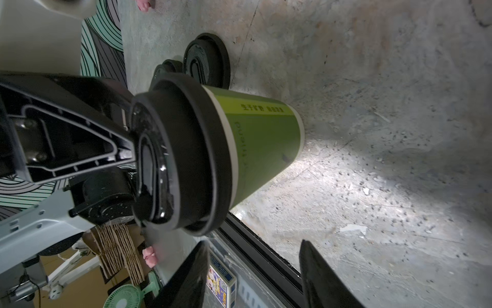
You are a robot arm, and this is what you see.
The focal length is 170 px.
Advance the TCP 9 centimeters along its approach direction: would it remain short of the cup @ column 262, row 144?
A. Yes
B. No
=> B
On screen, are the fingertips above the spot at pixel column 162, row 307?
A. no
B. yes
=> B
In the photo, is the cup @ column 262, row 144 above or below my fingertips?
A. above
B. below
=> A
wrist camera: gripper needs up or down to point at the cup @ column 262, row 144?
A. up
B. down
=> A
